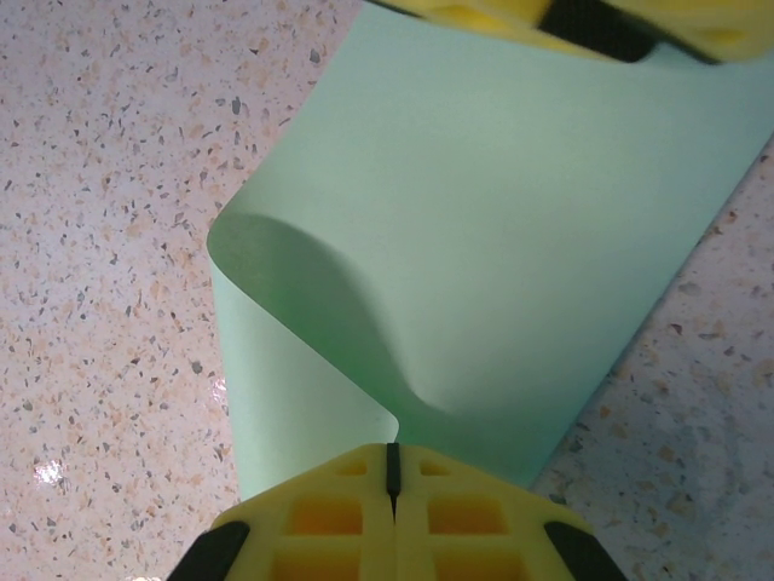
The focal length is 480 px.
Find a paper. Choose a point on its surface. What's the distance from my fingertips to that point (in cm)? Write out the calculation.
Where the fingertips would meet: at (395, 471), depth ≈ 9.3 cm
Paper: at (477, 208), depth ≈ 11.0 cm
Ahead = object depth − fingertip depth = 11.0 − 9.3 = 1.7 cm
Right of the fingertips ≈ 1.9 cm
Down from the fingertips ≈ -5.5 cm
Distance = √(ahead² + right² + down²) = √(1.7² + 1.9² + (-5.5)²) = 6.1 cm
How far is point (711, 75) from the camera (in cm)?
9.3
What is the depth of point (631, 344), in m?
0.096
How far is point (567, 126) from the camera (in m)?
0.103
